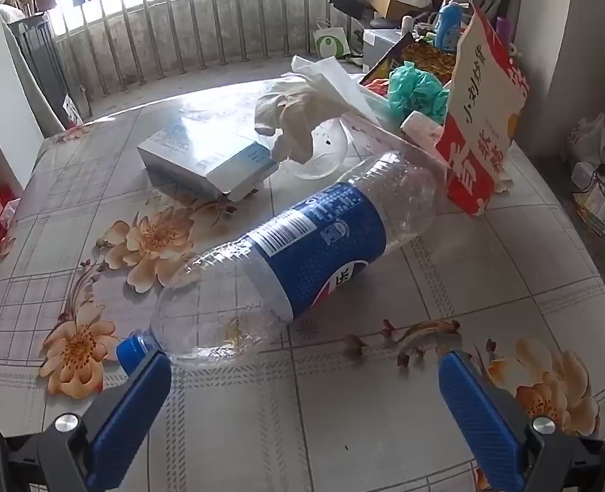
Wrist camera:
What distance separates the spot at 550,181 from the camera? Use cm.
In this image, the depth of the spot at 550,181 is roughly 106.2 centimeters.
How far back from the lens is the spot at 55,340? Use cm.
The range from the camera to the spot at 55,340 is 20.8 centimeters.
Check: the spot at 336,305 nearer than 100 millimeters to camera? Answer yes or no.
no
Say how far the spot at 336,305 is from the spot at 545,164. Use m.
The estimated distance from the spot at 545,164 to the spot at 336,305 is 1.451 meters.
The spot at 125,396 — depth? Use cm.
Along the camera's viewing axis, the spot at 125,396 is 7.7 centimeters out.
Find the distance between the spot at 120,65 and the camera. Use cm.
The spot at 120,65 sits 179.7 centimeters from the camera.
